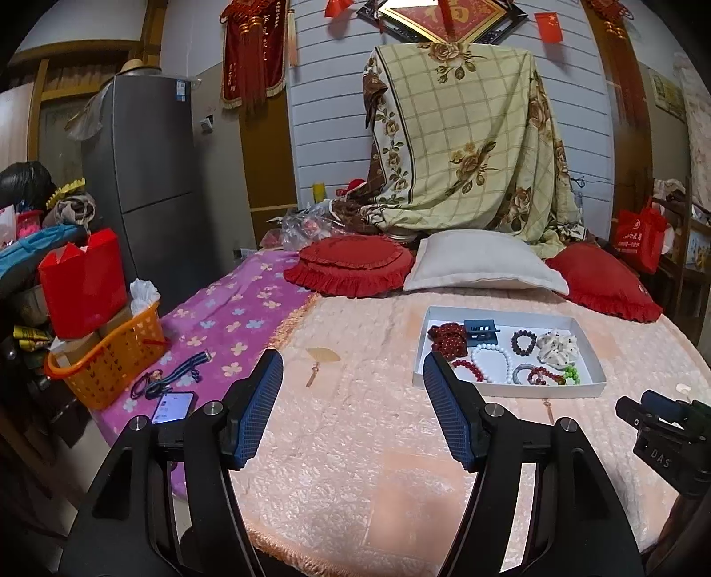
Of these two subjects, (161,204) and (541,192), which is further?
(161,204)

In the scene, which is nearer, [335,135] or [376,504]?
[376,504]

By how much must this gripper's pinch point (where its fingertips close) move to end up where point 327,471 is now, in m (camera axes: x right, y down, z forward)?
(-0.029, 0.180, 0.144)

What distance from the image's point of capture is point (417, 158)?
3.603 ft

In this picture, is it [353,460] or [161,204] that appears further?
[161,204]

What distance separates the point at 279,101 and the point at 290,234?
33.32 inches

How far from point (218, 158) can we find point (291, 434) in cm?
174.2

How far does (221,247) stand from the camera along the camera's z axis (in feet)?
5.731

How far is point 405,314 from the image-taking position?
58.4 centimetres

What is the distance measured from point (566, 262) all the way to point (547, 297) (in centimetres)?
18.4

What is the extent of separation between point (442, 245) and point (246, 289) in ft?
1.893

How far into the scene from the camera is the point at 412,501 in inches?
8.99

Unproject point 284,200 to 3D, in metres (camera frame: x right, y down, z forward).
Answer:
(-0.379, -0.512, 1.456)

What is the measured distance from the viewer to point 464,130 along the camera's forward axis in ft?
3.109

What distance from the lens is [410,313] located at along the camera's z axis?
23.09 inches

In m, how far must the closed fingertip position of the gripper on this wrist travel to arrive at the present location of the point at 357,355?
0.356

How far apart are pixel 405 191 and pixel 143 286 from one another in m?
1.054

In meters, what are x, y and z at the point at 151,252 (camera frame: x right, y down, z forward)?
(-0.966, -0.185, 1.057)

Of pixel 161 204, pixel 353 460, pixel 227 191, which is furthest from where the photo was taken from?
pixel 227 191

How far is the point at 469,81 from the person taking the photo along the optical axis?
2.746 ft

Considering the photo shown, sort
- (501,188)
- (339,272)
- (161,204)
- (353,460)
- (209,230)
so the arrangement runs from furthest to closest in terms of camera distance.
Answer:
1. (209,230)
2. (161,204)
3. (501,188)
4. (339,272)
5. (353,460)

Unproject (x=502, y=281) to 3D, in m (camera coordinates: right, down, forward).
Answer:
(0.356, -0.023, 0.580)

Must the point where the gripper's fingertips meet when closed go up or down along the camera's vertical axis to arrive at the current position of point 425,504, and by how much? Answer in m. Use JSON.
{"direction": "down", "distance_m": 0.197}

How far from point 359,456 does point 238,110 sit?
5.785 feet

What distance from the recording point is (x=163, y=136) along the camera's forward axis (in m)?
0.974

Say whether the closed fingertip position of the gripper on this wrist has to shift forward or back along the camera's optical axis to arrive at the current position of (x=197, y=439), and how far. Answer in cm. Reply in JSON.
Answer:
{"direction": "back", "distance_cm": 7.3}

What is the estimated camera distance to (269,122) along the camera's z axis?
1.272 metres
